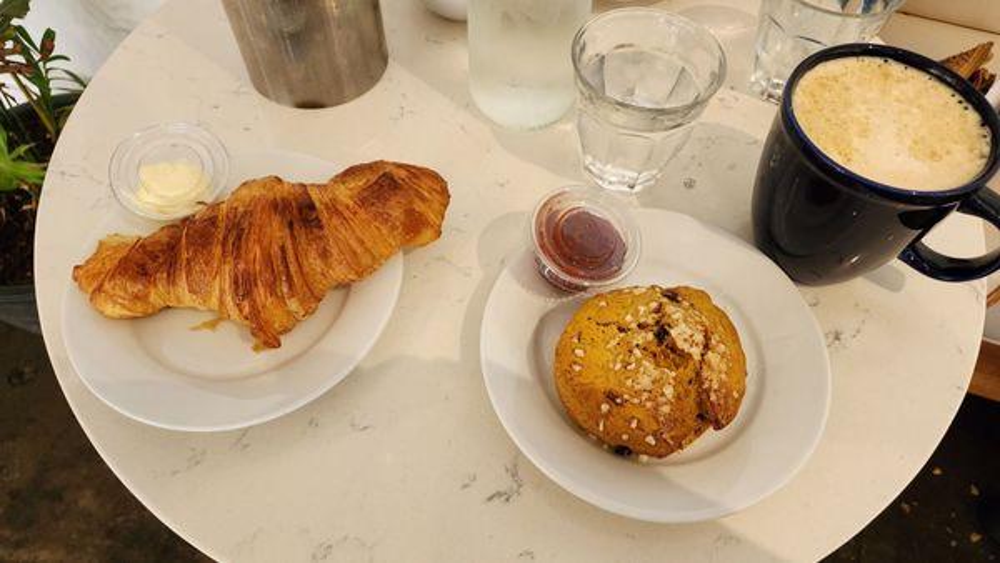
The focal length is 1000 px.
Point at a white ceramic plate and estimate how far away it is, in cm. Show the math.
Pixel: (710, 457)
Endpoints: (484, 370), (827, 390)
Apparent span = √((827 - 484)² + (390 - 370)²) = 344 px
Real span ≈ 15.3 cm
Distance = focal length × real span / apparent span = 1000 × 15.3 / 344 = 44.5 cm
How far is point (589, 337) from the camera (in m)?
0.43
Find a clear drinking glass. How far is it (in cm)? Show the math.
Pixel: (640, 92)
Endpoints: (607, 187), (667, 12)
Apparent span = √((667 - 607)² + (187 - 12)²) = 185 px
Real span ≈ 9.7 cm
Distance = focal length × real span / apparent span = 1000 × 9.7 / 185 = 52.4 cm
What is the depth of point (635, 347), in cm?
42.8
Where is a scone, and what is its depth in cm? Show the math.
Pixel: (650, 368)
Endpoints: (555, 370), (745, 367)
Apparent span = √((745 - 555)² + (370 - 367)²) = 190 px
Real span ≈ 8.1 cm
Distance = focal length × real span / apparent span = 1000 × 8.1 / 190 = 42.6 cm
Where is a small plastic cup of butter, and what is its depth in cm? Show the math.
Pixel: (169, 170)
Endpoints: (112, 182), (227, 159)
Apparent span = √((227 - 112)² + (182 - 159)²) = 117 px
Real span ≈ 6.0 cm
Distance = focal length × real span / apparent span = 1000 × 6.0 / 117 = 51.3 cm
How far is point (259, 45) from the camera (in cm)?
52.3
